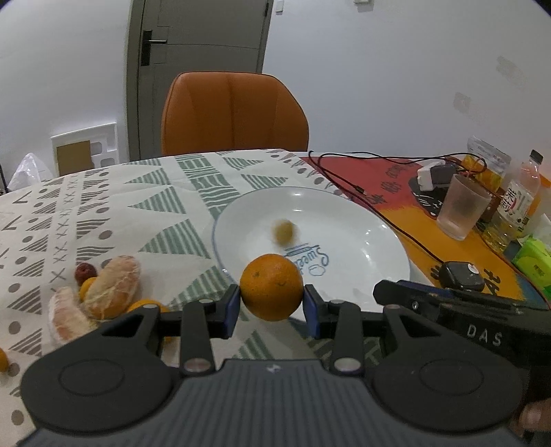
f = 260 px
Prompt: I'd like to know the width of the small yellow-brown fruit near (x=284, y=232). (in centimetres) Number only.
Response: 2.5

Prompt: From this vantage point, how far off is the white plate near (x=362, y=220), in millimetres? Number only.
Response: 310

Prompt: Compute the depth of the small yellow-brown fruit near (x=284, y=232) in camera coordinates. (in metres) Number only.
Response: 0.285

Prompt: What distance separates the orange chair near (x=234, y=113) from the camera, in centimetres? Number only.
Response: 73.0

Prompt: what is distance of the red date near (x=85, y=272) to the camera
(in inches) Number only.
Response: 7.6

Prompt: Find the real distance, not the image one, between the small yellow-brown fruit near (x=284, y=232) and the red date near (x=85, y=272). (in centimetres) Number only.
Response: 21.5

